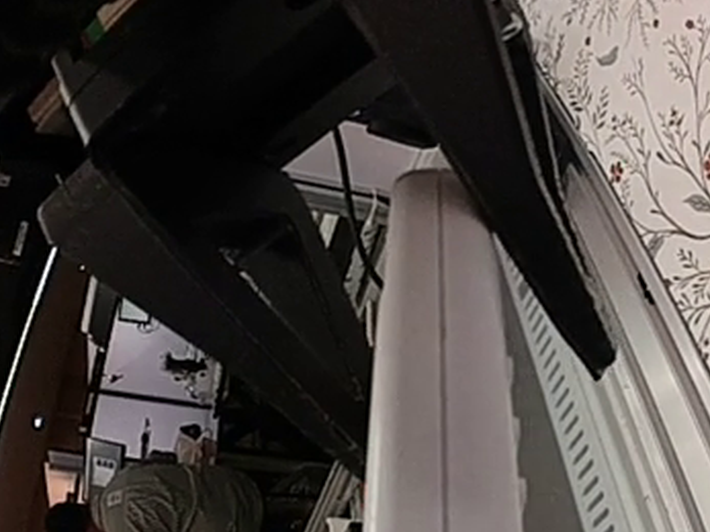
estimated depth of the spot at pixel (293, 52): 13.8 centimetres.
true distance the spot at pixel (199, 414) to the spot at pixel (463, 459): 406.3 centimetres.
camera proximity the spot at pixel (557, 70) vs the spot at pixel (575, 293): The spot at pixel (575, 293).
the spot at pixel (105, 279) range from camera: 11.6 centimetres.
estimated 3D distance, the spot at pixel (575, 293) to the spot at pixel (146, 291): 7.0 centimetres.
